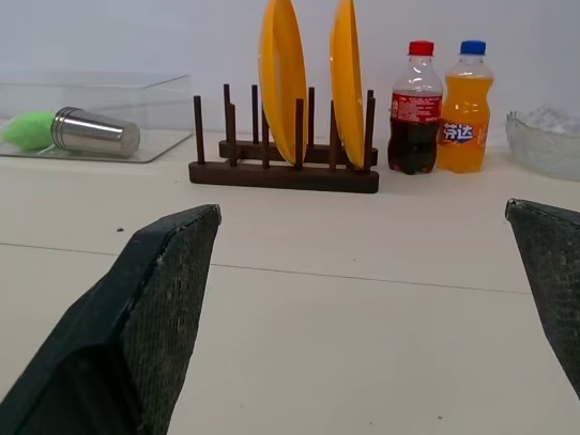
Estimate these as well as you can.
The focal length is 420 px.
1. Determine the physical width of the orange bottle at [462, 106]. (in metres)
0.055 m
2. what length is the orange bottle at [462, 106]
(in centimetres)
15.6 cm
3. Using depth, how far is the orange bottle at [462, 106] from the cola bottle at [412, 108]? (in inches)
2.5 in
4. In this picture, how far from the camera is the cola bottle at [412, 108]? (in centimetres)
47.7 cm
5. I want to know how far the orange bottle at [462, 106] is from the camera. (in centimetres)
48.9 cm
